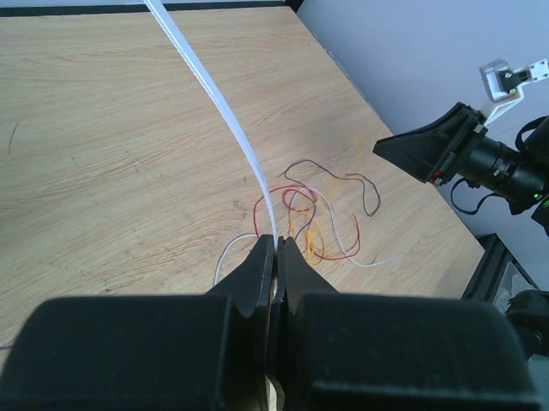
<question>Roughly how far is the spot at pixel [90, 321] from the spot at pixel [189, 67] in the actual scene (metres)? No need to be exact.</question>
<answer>0.55</answer>
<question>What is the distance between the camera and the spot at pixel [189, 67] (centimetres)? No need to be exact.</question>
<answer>52</answer>
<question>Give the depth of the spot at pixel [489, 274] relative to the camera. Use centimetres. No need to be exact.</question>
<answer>68</answer>
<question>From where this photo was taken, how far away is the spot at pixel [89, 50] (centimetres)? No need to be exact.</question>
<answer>45</answer>
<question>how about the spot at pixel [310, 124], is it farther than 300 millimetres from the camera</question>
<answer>Yes.</answer>
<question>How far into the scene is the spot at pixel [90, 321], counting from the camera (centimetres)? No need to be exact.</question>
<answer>3</answer>
